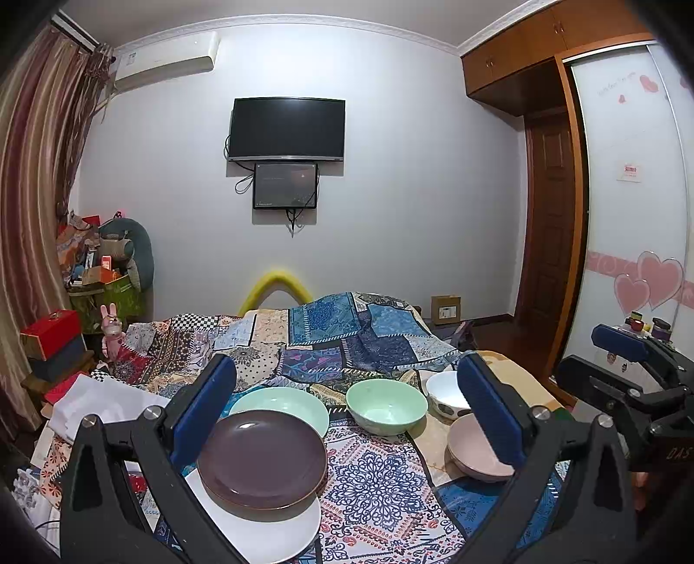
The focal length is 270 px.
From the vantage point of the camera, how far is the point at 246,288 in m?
1.687

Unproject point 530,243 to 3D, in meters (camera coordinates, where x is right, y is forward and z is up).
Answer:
(1.655, 1.996, 0.335)

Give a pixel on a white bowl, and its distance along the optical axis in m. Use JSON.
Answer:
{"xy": [445, 393], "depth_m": 0.499}

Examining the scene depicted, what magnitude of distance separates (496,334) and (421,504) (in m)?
2.222

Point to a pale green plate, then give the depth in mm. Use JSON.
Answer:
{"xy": [286, 406], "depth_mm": 476}

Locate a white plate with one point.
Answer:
(278, 534)

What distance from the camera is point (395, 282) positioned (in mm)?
1927

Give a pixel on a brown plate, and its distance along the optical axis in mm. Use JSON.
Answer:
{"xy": [263, 460], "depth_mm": 323}

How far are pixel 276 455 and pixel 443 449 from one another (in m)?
0.263

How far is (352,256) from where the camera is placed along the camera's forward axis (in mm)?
1807

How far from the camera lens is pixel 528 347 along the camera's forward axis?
1844 millimetres

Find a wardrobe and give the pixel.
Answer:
(633, 195)

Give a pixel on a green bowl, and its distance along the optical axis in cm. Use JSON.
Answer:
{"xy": [386, 406], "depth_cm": 47.5}

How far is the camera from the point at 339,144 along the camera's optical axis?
5.076 ft

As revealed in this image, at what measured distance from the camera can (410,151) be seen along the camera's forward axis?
67.72 inches

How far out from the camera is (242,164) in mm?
1499

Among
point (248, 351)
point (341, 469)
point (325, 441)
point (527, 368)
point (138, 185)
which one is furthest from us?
point (527, 368)

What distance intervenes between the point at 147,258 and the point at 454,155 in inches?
91.54

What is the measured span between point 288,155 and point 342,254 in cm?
74.1

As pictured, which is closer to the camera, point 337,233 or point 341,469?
point 341,469

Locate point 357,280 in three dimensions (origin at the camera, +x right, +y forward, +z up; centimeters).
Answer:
(6.8, 185.5, 0.3)

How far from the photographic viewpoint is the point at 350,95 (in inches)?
60.27

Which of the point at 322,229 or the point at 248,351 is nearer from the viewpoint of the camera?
the point at 248,351
